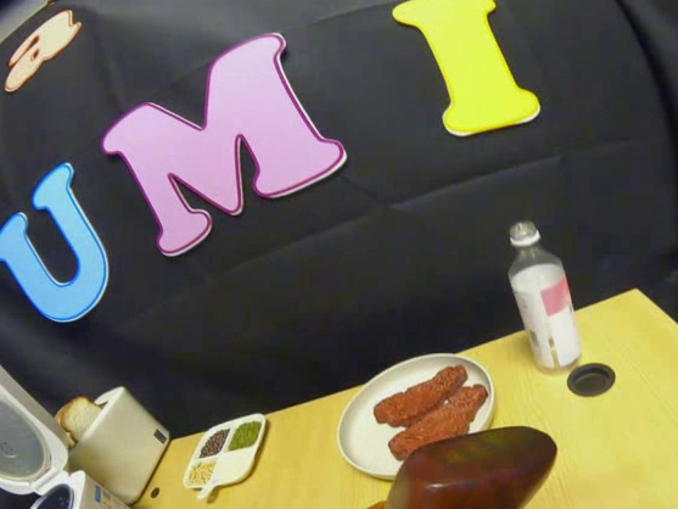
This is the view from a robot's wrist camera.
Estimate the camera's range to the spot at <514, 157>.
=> Approximately 55.5 cm
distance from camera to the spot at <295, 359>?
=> Approximately 67.8 cm
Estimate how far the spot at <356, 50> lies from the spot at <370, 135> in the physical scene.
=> Approximately 16.9 cm
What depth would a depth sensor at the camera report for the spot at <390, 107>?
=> Approximately 55.7 cm
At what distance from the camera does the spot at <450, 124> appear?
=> Approximately 55.3 cm
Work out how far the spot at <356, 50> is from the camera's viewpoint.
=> Approximately 53.9 cm
